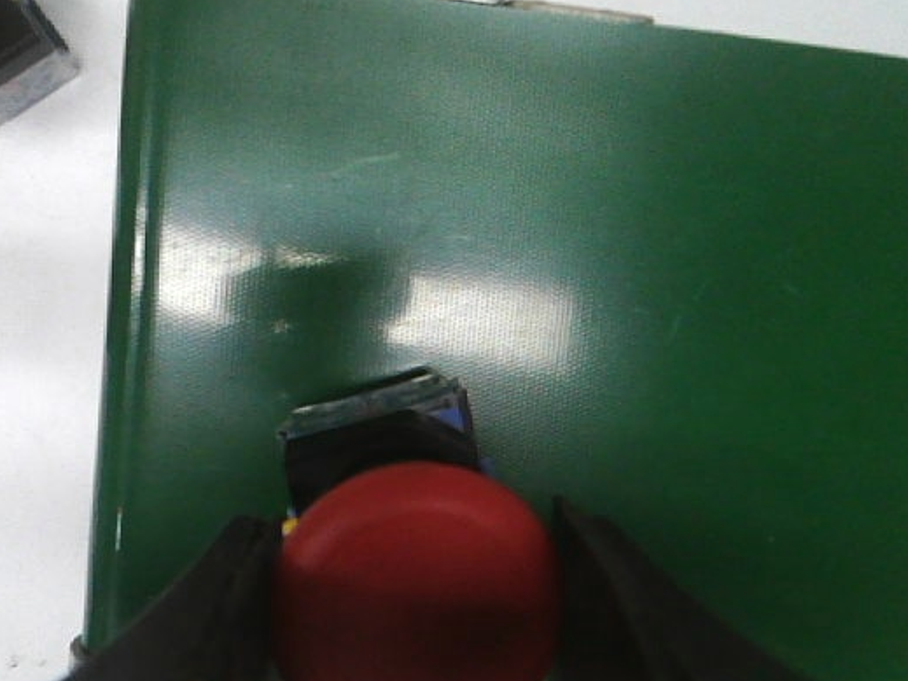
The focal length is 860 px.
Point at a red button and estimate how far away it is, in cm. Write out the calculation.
Position in the image: (417, 578)
Opposite edges: (275, 607), (557, 607)
Size in pixels = 557 - 275 = 282 px
Physical size ≈ 3.8 cm
Depth = focal length * physical size / size in pixels = 860 * 3.8 / 282 = 11.6 cm
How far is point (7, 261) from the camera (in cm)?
24.6
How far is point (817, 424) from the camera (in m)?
0.197
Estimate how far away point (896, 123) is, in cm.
19.1
